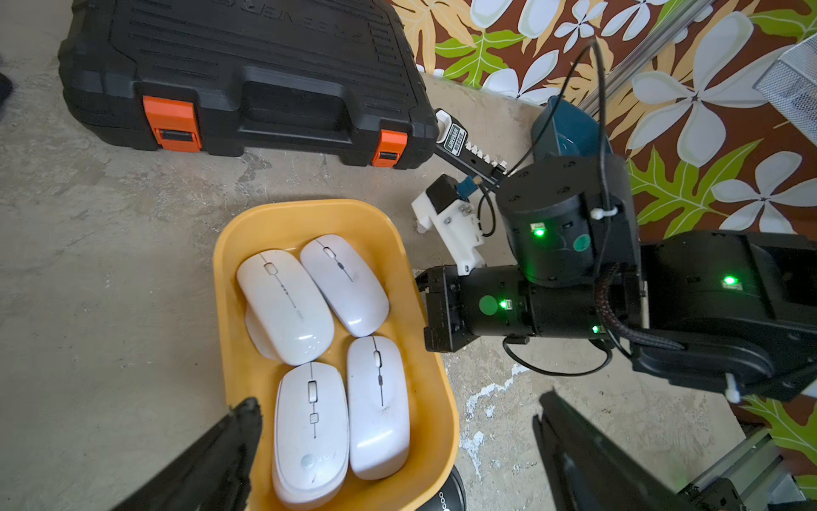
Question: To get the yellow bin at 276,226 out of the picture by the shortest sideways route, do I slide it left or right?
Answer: Left.

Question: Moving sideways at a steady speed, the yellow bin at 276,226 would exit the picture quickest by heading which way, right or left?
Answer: Left.

